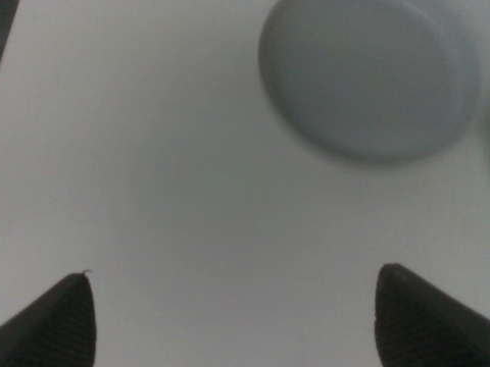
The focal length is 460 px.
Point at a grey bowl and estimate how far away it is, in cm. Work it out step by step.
Location: (369, 75)
Edges: (262, 82), (480, 82)
Size in pixels = 480 − 262 = 218 px
Actual size ≈ 19.2 cm
Distance from the camera = focal length × actual size ÷ size in pixels = 460 × 19.2 ÷ 218 = 40.5 cm
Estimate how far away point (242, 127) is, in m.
0.381
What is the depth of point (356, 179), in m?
0.370
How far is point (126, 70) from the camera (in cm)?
39.5
